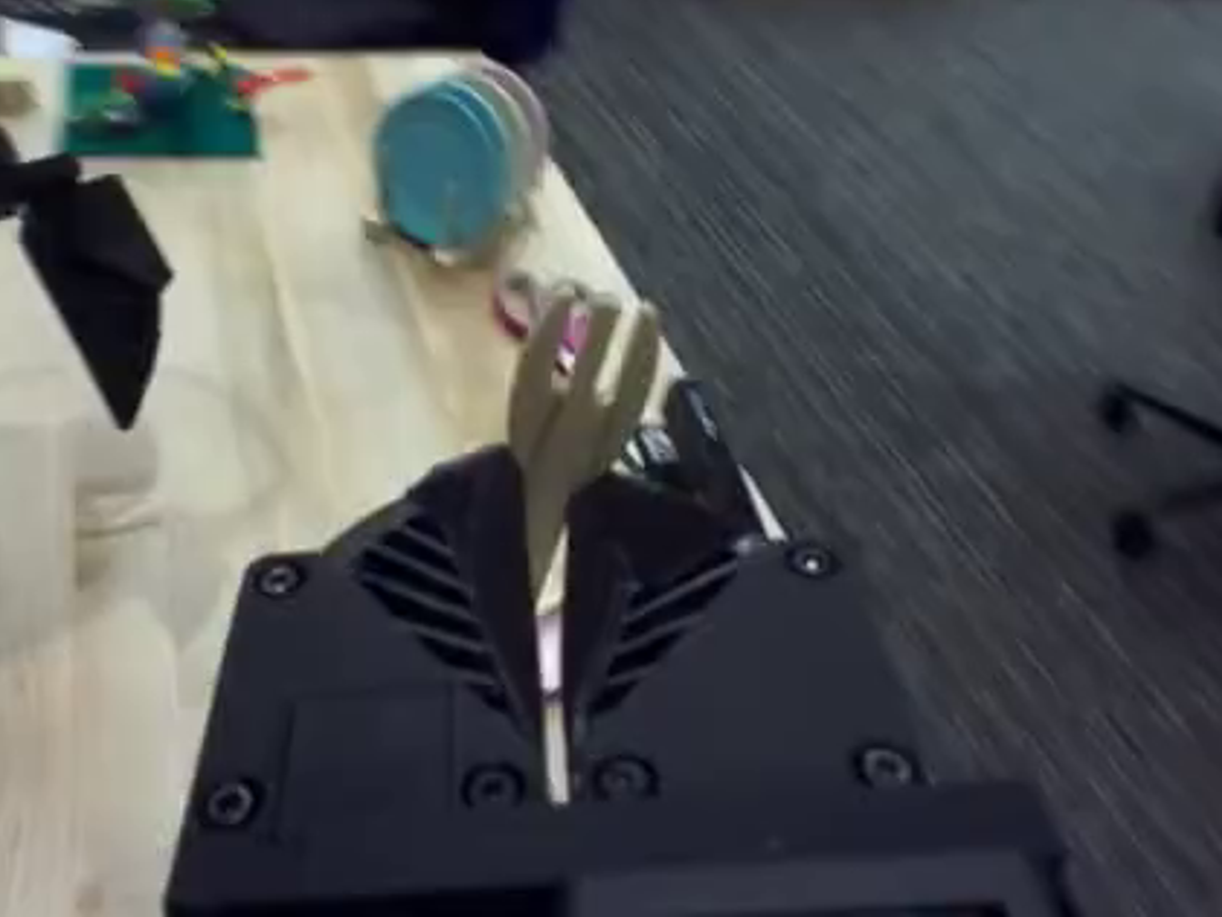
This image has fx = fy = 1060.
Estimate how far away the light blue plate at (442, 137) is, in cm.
77.3
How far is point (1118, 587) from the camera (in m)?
1.79
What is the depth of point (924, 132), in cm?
297.0
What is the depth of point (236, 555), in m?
0.57
